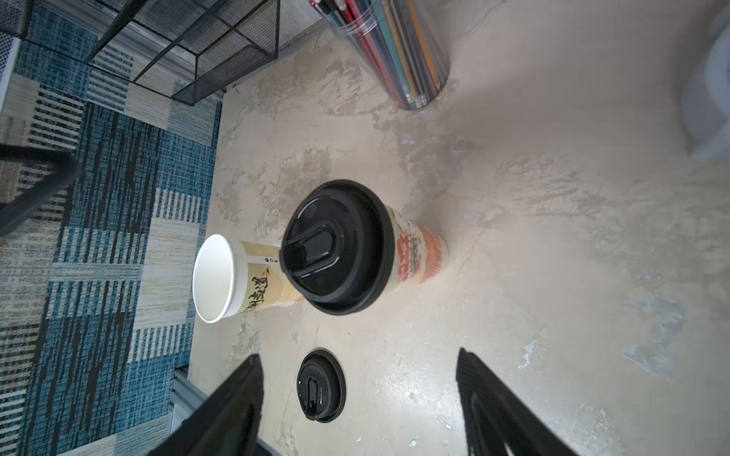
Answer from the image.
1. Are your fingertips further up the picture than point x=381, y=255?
No.
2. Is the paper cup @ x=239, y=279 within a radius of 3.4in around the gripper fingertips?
No.
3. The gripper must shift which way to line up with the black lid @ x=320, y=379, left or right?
Left.
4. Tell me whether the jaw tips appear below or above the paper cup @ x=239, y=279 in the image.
Below.
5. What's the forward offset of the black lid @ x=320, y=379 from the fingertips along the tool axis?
0.175m.
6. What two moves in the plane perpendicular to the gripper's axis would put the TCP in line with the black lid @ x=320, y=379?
Left: 0.059m, down: 0.260m.
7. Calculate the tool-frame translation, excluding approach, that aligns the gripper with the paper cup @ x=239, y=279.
Left: 0.125m, down: 0.075m.
